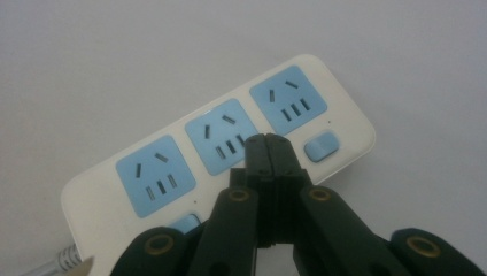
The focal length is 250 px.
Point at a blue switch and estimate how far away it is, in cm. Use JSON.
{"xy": [323, 145], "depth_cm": 13.3}
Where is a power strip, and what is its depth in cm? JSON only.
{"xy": [153, 188], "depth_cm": 12.9}
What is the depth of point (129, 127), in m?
0.172
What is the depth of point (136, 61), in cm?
18.7
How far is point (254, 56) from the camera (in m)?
0.186
